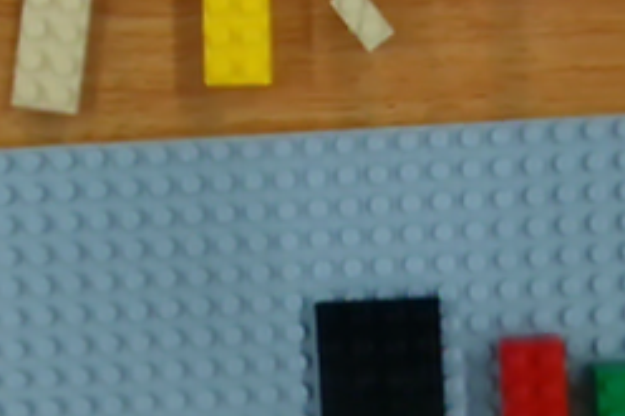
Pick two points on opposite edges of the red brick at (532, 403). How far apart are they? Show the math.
Actual size ~ 1.6 cm
Endpoints: (502, 405), (568, 401)
Size in pixels = sqrt((568 - 502)**2 + (405 - 401)**2) = 66 px
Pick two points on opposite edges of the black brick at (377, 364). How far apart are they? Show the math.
Actual size ~ 3.1 cm
Endpoints: (319, 367), (442, 361)
Size in pixels = sqrt((442 - 319)**2 + (367 - 361)**2) = 123 px
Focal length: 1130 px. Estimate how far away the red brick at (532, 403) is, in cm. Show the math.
Depth = focal length * actual size / size in pixels = 1130 * 1.6 / 66 = 27.4 cm
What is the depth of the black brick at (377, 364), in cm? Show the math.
Depth = focal length * actual size / size in pixels = 1130 * 3.1 / 123 = 28.5 cm
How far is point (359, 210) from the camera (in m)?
0.292
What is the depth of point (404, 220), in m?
0.292
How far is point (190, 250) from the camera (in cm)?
29.1
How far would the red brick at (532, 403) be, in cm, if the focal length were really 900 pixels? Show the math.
Depth = focal length * actual size / size in pixels = 900 * 1.6 / 66 = 21.8 cm
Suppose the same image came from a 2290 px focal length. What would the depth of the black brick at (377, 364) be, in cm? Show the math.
Depth = focal length * actual size / size in pixels = 2290 * 3.1 / 123 = 57.7 cm
